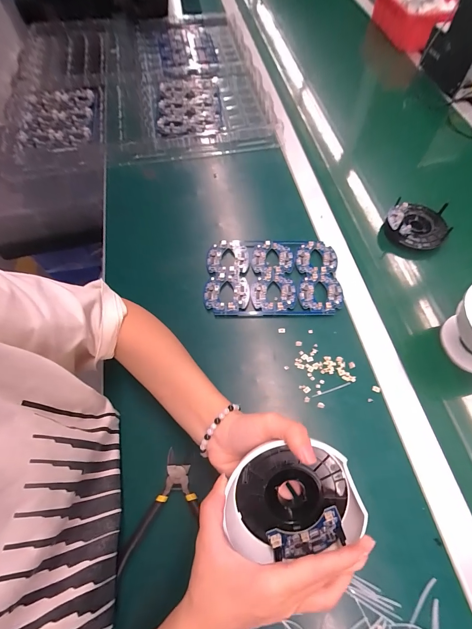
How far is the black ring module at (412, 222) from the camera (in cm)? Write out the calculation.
Edges: (381, 227), (452, 228)
Physical size ≈ 12.0 cm
Size in pixels = √((452 - 381)² + (228 - 227)²) = 71 px
Focal length ≈ 280 px
Distance = focal length × physical size / size in pixels = 280 × 12.0 / 71 = 47.3 cm
